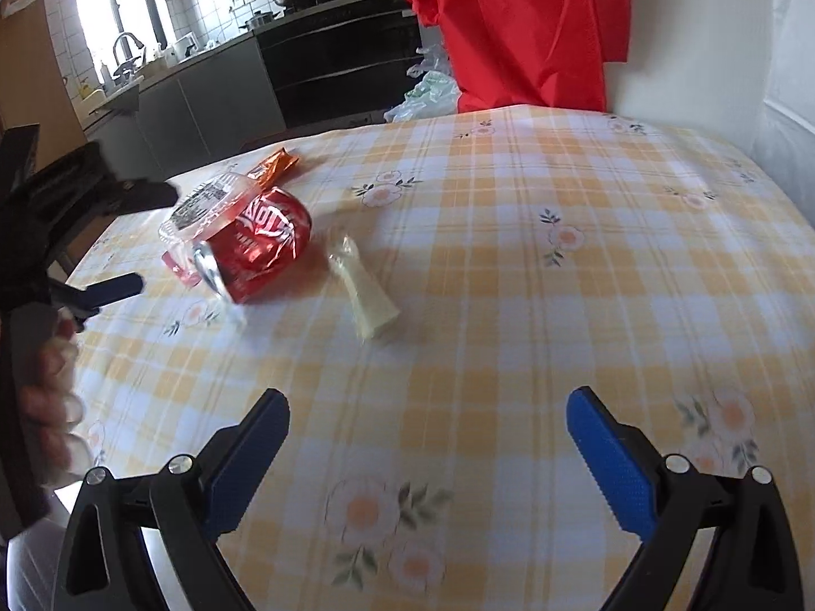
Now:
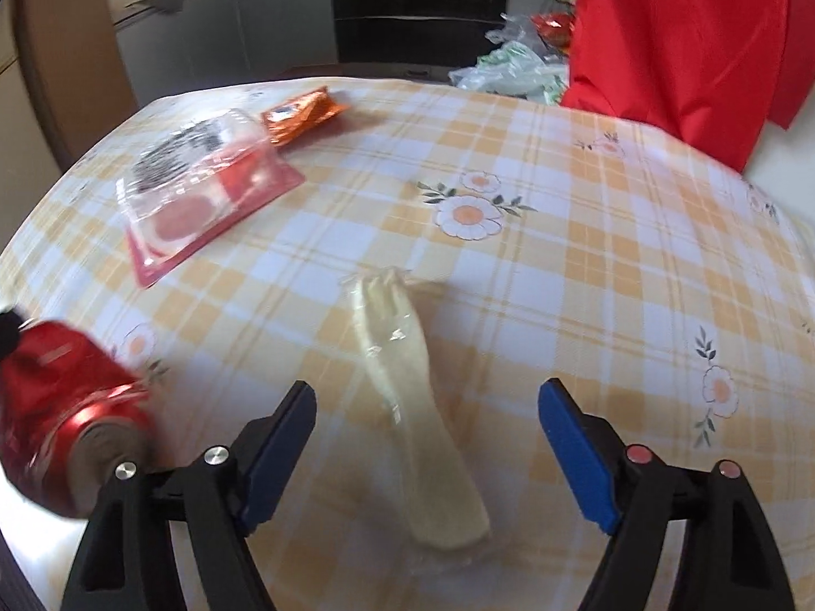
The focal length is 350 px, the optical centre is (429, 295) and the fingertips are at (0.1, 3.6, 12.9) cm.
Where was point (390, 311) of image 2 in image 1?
[340, 241]
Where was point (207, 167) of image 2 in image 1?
[221, 207]
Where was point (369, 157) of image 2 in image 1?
[320, 183]
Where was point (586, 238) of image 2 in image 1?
[456, 185]
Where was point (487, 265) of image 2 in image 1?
[393, 214]
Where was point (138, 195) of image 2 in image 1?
[179, 231]
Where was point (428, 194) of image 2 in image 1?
[357, 191]
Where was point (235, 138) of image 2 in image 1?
[234, 188]
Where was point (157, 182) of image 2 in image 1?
[190, 223]
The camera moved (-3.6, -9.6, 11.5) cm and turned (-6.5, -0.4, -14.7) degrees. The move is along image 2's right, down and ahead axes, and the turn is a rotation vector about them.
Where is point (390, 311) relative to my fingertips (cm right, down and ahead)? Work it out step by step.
Match in image 1: (340, 241)
Lens distortion: small
With the camera's turn undone = (340, 241) rotated by (6.5, 0.4, 14.7) degrees = (362, 179)
Parallax in y = 179 - 311 = -132 px
Pixels from centre = 179 - 295 = -116 px
Depth = (focal length * move down - pixels from centre * move ahead) / parallax = (350 * (-9.6) - (-116) * 11.5) / (-132) = (-3360 - (-1334)) / (-132) = -2026 / (-132) = 15.3 cm
Right of the camera = (x - centre x) * depth / focal length = (390 - 429) * 15.3 / 350 = -1.7 cm
Down from the camera = (y - centre y) * depth / focal length = (311 - 295) * 15.3 / 350 = 0.7 cm
From the fingertips = (right, down, depth) - fingertips = (-1.7, 0.7, 15.3) - (0.1, 3.6, 12.9) = (-1.8, -2.9, 2.4) cm
Is that point where the fingertips would close? no
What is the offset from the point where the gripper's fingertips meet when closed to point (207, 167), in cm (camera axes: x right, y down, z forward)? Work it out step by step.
Match in image 1: (221, 207)
Lens distortion: too large to triangulate
Depth by eye: about 18.6 cm
Right of the camera: about -14.7 cm
Down from the camera: about -8.5 cm
From the fingertips = (right, down, depth) - fingertips = (-14.7, -8.5, 18.6) - (0.1, 3.6, 12.9) = (-14.8, -12.1, 5.7) cm
Is that point where the fingertips would close? no
